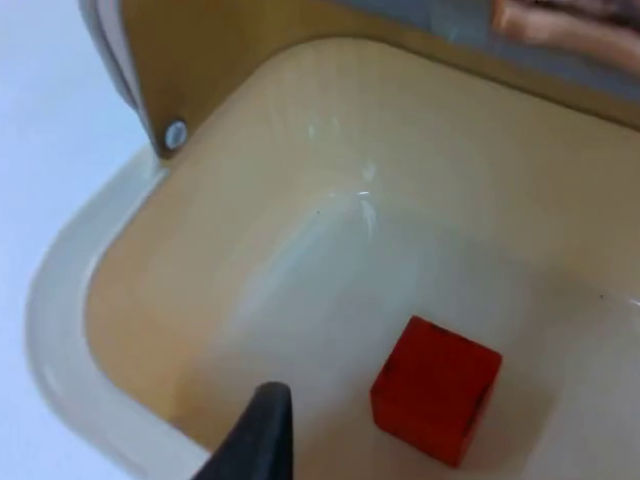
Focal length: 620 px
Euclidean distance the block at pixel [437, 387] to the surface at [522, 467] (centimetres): 7.5
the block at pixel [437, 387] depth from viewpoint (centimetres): 28.9
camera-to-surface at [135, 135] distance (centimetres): 49.0
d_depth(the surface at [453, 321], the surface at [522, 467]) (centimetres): 5.1
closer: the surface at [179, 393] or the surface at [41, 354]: surface at [41, 354]
